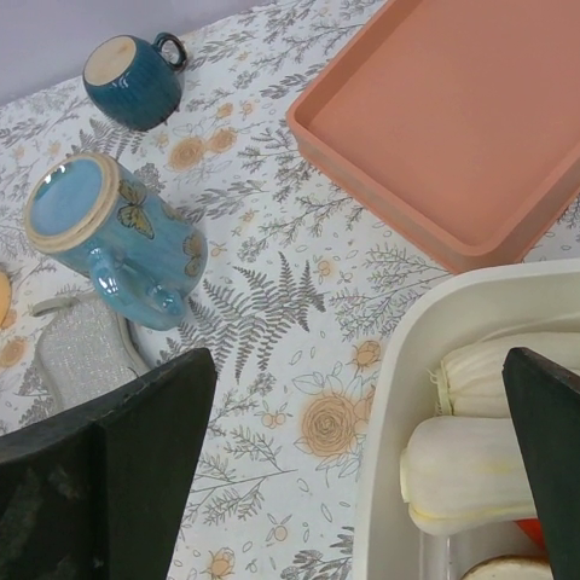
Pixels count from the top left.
<question>If the gripper stays put, does the mug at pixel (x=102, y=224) need to shift left to align with it? Return a boolean.</question>
<answer>false</answer>
<question>The salmon-pink plastic tray at pixel (x=479, y=99): which way does the mug have to move to get there, right or left?</question>
<answer>right</answer>
<question>In the displayed image, does the mug lie down or up relative to the salmon-pink plastic tray at pixel (x=479, y=99)?</question>
<answer>down</answer>
